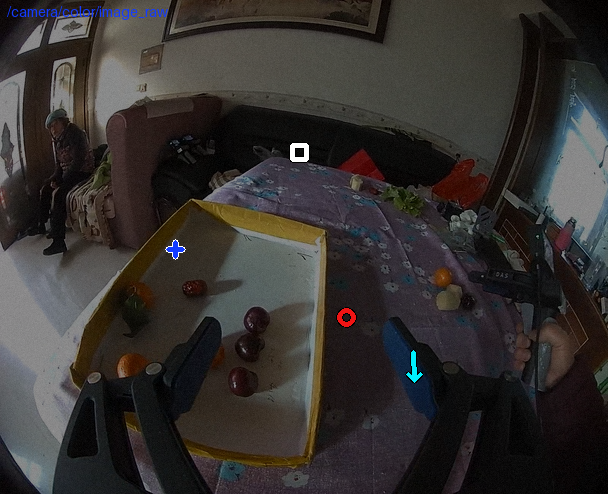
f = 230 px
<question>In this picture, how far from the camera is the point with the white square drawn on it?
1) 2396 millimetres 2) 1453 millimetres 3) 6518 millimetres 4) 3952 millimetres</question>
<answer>2) 1453 millimetres</answer>
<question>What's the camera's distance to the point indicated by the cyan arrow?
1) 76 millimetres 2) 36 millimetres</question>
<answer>1) 76 millimetres</answer>
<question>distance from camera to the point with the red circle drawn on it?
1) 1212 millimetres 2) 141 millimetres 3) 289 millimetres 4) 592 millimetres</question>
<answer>3) 289 millimetres</answer>
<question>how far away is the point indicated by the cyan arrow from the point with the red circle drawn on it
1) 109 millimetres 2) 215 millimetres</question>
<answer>2) 215 millimetres</answer>
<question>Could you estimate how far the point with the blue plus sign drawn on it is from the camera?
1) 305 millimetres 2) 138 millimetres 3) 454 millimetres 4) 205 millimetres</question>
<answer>1) 305 millimetres</answer>
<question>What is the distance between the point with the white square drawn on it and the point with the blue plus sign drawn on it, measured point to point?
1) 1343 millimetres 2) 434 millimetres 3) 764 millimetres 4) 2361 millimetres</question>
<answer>1) 1343 millimetres</answer>
